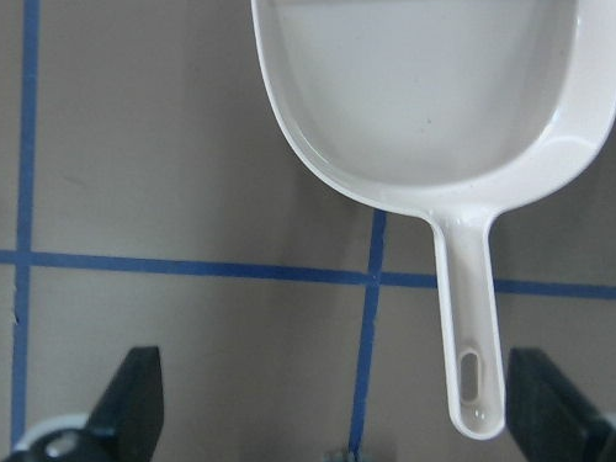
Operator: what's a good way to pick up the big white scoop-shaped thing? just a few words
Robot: grip it by the handle
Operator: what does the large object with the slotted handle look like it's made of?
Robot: it looks like smooth, glossy plastic or ceramic.
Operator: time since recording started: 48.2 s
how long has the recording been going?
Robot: 48.2 s
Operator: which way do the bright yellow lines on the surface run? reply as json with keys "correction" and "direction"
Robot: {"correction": "the lines are blue, not yellow", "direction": "they cross each other in a grid"}
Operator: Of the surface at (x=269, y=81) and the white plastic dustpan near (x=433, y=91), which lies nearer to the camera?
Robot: surface at (x=269, y=81)
